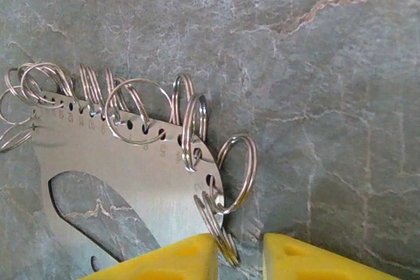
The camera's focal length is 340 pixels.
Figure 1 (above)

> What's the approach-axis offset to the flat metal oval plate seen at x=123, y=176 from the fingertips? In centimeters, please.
4.7 centimeters.
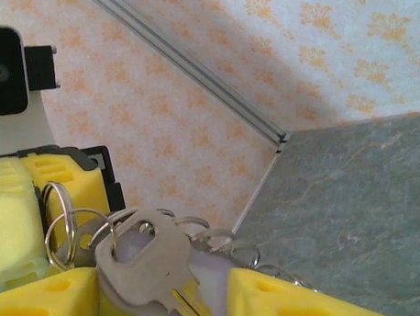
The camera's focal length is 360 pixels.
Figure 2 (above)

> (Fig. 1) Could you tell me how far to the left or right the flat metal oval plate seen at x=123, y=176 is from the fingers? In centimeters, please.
4.8 centimeters left.
